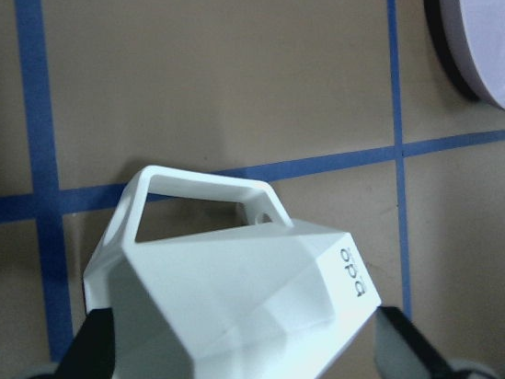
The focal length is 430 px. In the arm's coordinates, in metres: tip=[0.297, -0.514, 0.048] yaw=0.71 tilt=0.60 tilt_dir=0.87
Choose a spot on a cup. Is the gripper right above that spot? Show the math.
Cup: at (228, 296)
Where the gripper would land: (246, 312)
Offset right in the image: about -0.019 m
Offset up in the image: about 0.013 m
Image right, in the arm's axes = (cos(yaw), sin(yaw)) = (cos(0.71), sin(0.71)) = (0.758, 0.652)
Image up, in the arm's axes = (-sin(yaw), cos(yaw)) = (-0.652, 0.758)
Move = offset right * image right + offset up * image up = -0.019 * (0.758, 0.652) + 0.013 * (-0.652, 0.758) = (-0.023, -0.003) m
New position = tip + move = (0.297, -0.514) + (-0.023, -0.003) = (0.274, -0.517) m
Distance to move = sqrt((-0.023)^2 + (-0.003)^2) = 0.023 m
Lined up (within 0.02 m)? 0.023 >= 0.02, so no
